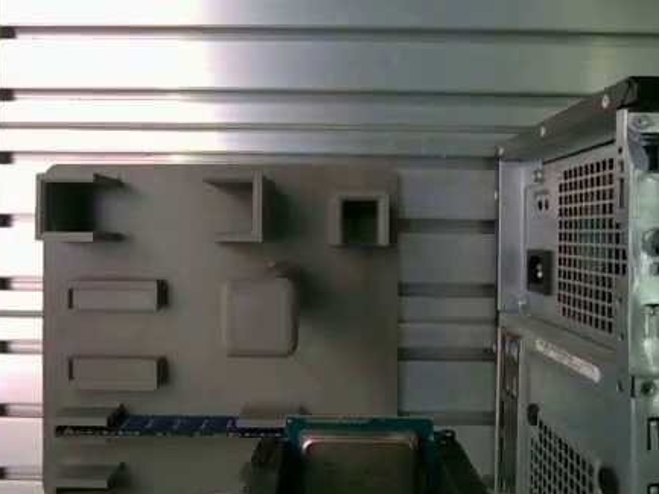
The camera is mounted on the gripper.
For this image, determine the depth of the square seat at [259, 315]. [metres]

approx. 0.229 m

For this image, determine the depth of the spot at pixel [72, 408]. [metres]

approx. 0.364 m

For this image, determine the depth of the long narrow stick at [166, 426]. [metres]

approx. 0.356 m

For this image, determine the depth of the cpu at [356, 491]. [metres]

approx. 0.150 m

For this image, determine the depth of the spot at pixel [463, 427]. [metres]

approx. 0.377 m

For this image, determine the depth of the spot at pixel [571, 283]. [metres]

approx. 0.291 m

